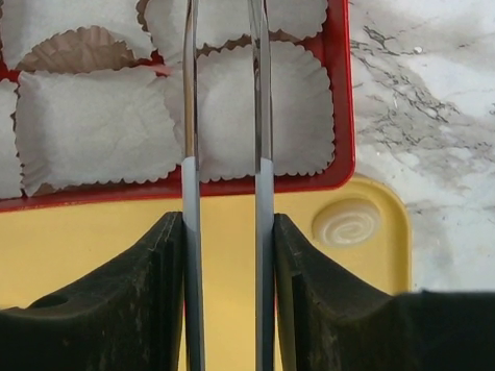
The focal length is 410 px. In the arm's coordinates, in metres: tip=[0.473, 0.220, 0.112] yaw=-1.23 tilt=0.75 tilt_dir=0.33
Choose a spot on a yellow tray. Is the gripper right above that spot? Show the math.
Yellow tray: pixel (2, 260)
Where the gripper would land: (232, 205)
Error right in the picture ≈ -0.141 m
Error up in the picture ≈ -0.042 m
Picture right, in the arm's axes = (cos(yaw), sin(yaw)) = (cos(-1.23), sin(-1.23)) = (0.334, -0.942)
Picture up, in the arm's axes = (-sin(yaw), cos(yaw)) = (0.942, 0.334)
Move = error right × picture right + error up × picture up = -0.141 × (0.334, -0.942) + (-0.042) × (0.942, 0.334) = (-0.087, 0.119) m
New position = tip + move = (0.473, 0.220) + (-0.087, 0.119) = (0.386, 0.339) m
Length of the move = √((-0.087)² + 0.119²) = 0.147 m
Lined up (within 0.02 m)? 0.147 ≥ 0.02, so no
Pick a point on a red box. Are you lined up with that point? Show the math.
Red box: pixel (328, 46)
Where the gripper would land: (232, 205)
Error right in the picture ≈ 0.049 m
Error up in the picture ≈ 0.074 m
Picture right, in the arm's axes = (cos(yaw), sin(yaw)) = (cos(-1.23), sin(-1.23)) = (0.334, -0.942)
Picture up, in the arm's axes = (-sin(yaw), cos(yaw)) = (0.942, 0.334)
Move = error right × picture right + error up × picture up = 0.049 × (0.334, -0.942) + 0.074 × (0.942, 0.334) = (0.086, -0.021) m
New position = tip + move = (0.473, 0.220) + (0.086, -0.021) = (0.559, 0.199) m
Length of the move = √(0.086² + (-0.021)²) = 0.089 m
Lined up (within 0.02 m)? 0.089 ≥ 0.02, so no
